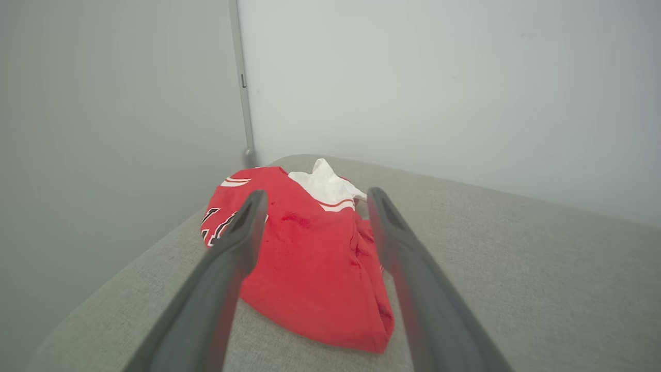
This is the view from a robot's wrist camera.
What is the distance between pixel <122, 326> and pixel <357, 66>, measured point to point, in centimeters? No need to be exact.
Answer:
approximately 62cm
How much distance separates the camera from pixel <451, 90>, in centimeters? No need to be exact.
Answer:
approximately 55cm
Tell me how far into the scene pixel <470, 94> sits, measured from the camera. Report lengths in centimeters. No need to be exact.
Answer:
approximately 54cm
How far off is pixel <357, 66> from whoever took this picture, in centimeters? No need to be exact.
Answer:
approximately 61cm
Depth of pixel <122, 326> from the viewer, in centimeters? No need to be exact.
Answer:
approximately 22cm
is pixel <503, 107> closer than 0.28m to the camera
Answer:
no
